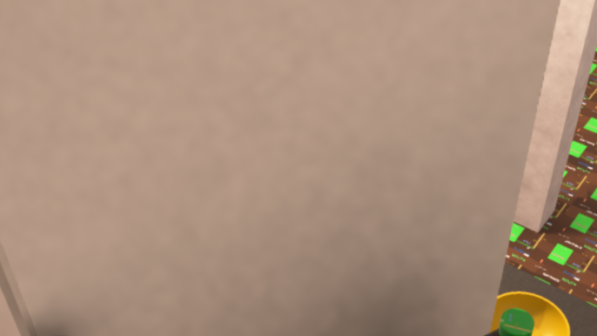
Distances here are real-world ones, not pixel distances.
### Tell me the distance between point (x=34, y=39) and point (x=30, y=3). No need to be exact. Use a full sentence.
Point (x=30, y=3) lies at a distance from point (x=34, y=39) of about 1 in.

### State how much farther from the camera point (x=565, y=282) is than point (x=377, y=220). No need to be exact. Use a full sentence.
Along the optical axis, point (x=565, y=282) is offset behind point (x=377, y=220) by 64 in.

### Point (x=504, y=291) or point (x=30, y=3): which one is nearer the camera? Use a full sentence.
Out of point (x=504, y=291) and point (x=30, y=3), closest to the camera is point (x=30, y=3).

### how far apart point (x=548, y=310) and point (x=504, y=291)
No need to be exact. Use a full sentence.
The 3D distance between point (x=548, y=310) and point (x=504, y=291) comes to 3 in.

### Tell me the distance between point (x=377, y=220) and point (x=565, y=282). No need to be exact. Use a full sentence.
The vector from point (x=377, y=220) to point (x=565, y=282) has a length of 70 in.

